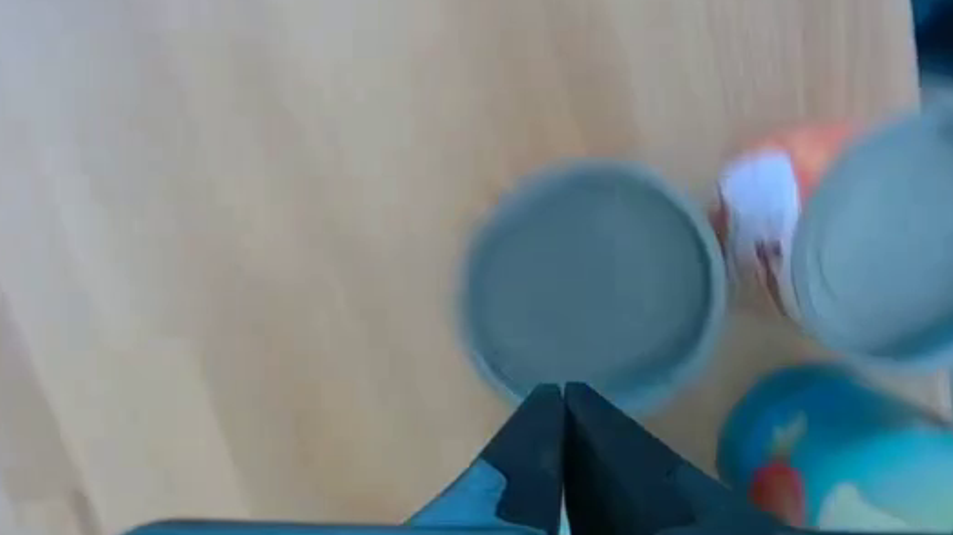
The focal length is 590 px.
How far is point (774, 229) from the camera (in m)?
0.15
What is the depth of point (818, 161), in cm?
14.3
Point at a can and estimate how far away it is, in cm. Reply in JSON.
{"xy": [886, 220], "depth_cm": 14.4}
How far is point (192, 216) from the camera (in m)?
0.33
